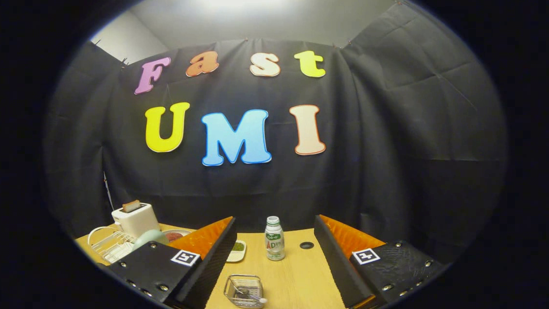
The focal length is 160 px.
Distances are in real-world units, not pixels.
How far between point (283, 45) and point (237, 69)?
1.282 ft

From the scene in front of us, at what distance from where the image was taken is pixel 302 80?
816 millimetres

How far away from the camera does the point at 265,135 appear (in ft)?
2.52

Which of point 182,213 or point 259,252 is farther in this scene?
point 182,213

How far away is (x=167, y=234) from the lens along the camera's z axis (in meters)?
0.49

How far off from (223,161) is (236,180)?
122 mm

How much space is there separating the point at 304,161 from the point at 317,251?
48.6 cm

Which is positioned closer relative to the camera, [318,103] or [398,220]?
[398,220]

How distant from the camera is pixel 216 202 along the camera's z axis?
2.374 ft

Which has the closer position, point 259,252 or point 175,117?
point 259,252

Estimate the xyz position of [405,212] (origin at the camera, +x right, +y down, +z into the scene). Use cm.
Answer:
(60.6, 30.9, 49.7)

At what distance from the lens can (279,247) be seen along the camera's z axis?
405 mm

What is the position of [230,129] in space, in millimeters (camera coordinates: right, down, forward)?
(-214, -139, 751)

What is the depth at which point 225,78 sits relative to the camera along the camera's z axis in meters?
0.76

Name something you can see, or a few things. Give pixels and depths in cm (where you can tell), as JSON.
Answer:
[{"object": "pale green plate", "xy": [150, 237]}, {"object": "small drink bottle", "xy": [274, 238], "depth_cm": 40.2}, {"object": "small white dish", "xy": [237, 250], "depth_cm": 46.3}, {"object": "white toaster", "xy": [135, 218]}, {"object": "small wire basket", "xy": [244, 291]}, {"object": "white wire dish rack", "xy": [111, 243]}]

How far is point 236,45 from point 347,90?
78.4 centimetres

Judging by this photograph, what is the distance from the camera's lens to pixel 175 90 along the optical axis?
2.364 ft

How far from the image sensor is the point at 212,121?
2.434ft
